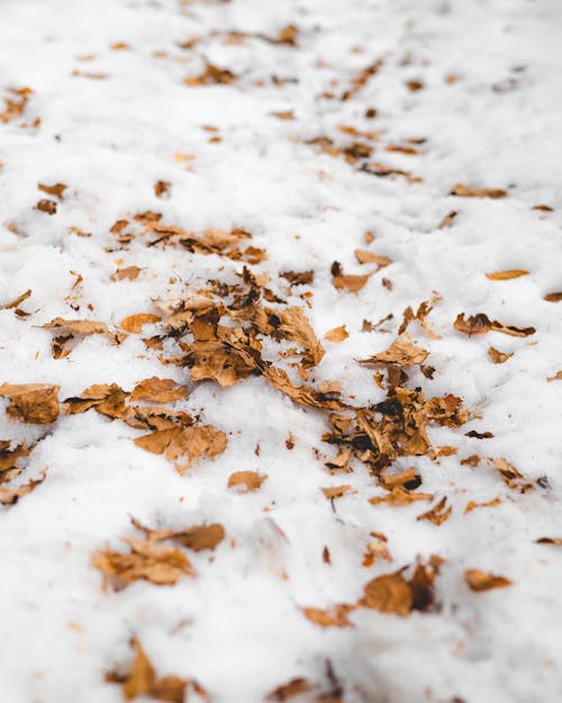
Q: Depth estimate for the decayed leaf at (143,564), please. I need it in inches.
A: 21.4 in.
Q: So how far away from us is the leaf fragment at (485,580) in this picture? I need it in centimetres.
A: 53.8 cm.
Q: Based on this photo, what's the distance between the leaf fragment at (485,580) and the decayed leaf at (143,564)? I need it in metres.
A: 0.265 m.
